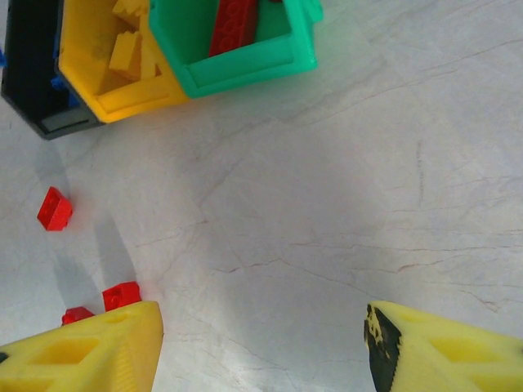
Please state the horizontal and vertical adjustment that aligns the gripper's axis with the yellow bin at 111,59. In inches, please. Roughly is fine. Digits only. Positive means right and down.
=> [-6, -2]
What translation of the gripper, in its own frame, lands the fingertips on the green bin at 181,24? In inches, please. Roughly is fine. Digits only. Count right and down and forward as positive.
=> [-3, -3, 9]
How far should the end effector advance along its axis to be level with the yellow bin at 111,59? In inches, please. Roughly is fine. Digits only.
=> 12
